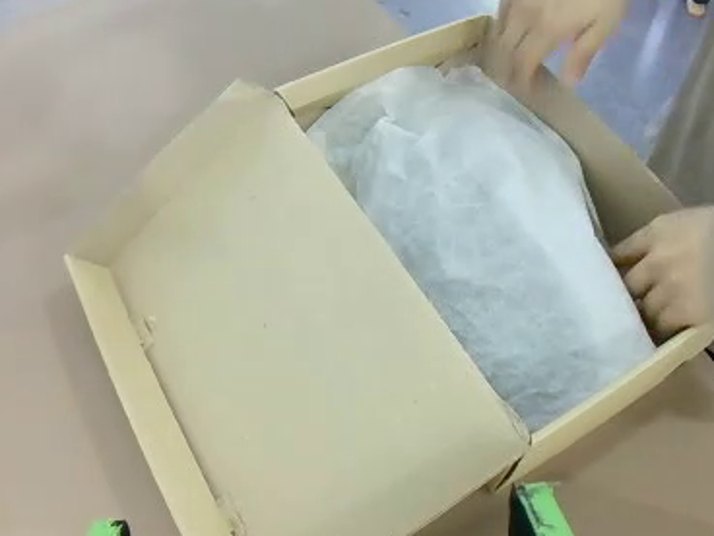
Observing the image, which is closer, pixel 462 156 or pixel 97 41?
pixel 462 156

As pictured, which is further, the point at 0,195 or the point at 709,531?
the point at 0,195

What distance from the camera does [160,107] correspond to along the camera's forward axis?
0.700 metres

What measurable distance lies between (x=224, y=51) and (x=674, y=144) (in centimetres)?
46.5

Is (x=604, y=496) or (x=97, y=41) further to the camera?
(x=97, y=41)

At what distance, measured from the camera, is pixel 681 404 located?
47.3cm

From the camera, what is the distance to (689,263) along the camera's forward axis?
1.294ft

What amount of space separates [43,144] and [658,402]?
0.640 metres

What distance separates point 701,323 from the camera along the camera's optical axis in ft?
1.299

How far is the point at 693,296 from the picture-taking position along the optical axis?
395 mm

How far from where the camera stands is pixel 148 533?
47.5cm

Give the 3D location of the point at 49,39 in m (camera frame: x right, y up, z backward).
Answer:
(-0.383, 0.291, -0.805)

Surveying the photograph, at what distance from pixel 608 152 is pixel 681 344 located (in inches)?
6.60

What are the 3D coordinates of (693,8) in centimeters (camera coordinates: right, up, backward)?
(104.3, 79.8, -192.3)

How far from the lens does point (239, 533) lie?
459 mm

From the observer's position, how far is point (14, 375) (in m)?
0.556

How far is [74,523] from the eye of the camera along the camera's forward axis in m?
0.483

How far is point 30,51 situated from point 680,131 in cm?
74.3

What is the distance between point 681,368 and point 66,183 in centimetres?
58.3

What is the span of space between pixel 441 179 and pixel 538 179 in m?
0.065

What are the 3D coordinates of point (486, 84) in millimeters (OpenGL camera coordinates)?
(100, 141, -529)
